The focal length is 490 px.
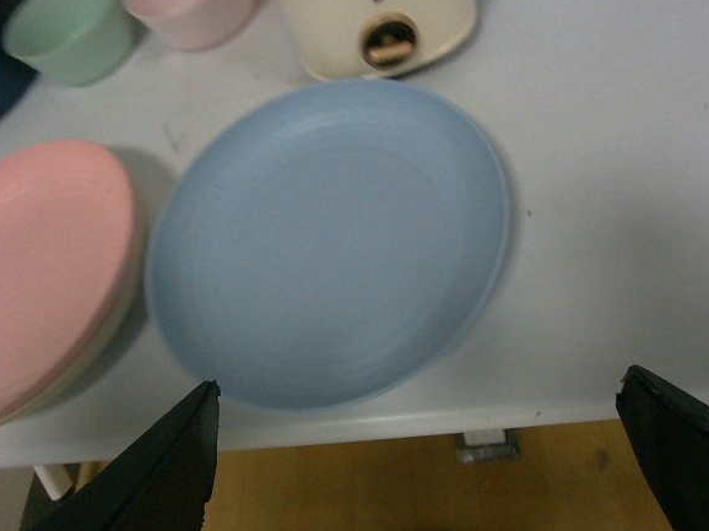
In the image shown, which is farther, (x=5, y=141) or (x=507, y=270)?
(x=5, y=141)

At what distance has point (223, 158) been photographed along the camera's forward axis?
35.0cm

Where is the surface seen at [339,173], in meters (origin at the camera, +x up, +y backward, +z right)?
(0.062, -0.331, -0.010)

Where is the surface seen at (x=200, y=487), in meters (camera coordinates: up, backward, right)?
(-0.041, -0.089, -0.028)

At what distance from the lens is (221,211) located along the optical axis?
13.57 inches

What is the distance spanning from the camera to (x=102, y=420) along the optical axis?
301 mm

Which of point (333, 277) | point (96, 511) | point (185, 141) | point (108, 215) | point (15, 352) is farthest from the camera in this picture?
point (185, 141)

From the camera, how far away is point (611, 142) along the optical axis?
0.29m

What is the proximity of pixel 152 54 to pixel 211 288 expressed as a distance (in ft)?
0.92

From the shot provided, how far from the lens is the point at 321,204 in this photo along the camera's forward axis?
12.71 inches

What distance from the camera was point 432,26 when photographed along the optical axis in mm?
318

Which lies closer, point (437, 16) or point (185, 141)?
point (437, 16)

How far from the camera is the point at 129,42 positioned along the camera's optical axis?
47.2 cm

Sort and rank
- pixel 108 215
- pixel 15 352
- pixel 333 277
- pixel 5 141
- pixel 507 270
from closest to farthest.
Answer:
pixel 507 270 → pixel 333 277 → pixel 15 352 → pixel 108 215 → pixel 5 141

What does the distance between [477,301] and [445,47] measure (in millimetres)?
189

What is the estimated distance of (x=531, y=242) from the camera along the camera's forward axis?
0.28 m

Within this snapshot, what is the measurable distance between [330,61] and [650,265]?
238 millimetres

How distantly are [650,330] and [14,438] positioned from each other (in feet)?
1.26

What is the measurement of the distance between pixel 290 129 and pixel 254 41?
13.4cm

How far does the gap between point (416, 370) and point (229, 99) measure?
28.8 cm

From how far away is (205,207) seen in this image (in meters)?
0.34

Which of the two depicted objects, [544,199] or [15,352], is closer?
[544,199]

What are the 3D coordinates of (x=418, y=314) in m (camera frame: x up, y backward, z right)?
(-0.027, -0.267, 0.035)
